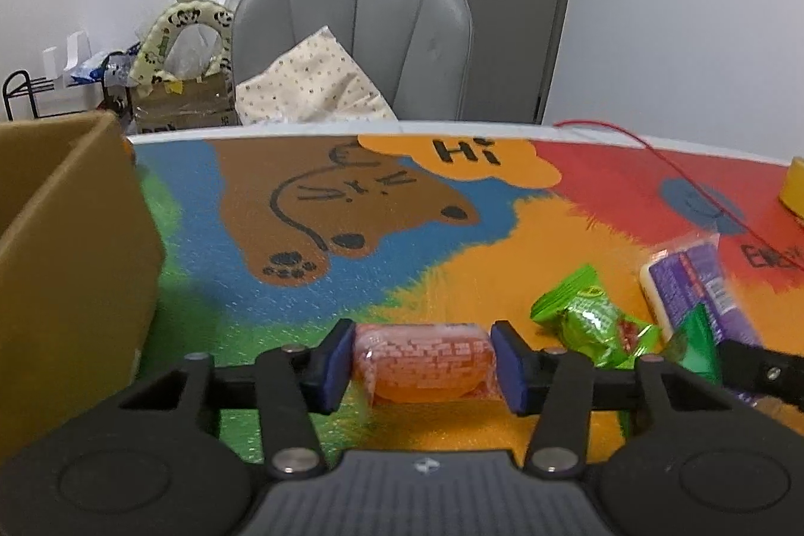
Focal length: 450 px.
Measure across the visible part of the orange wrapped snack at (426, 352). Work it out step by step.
Actual span ≈ 2.7 cm
Opposite edges: (426, 323), (426, 403)
Span in pixels = 403 - 323 = 80 px
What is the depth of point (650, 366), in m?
0.09
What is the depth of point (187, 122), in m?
1.40
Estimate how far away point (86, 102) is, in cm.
150.1
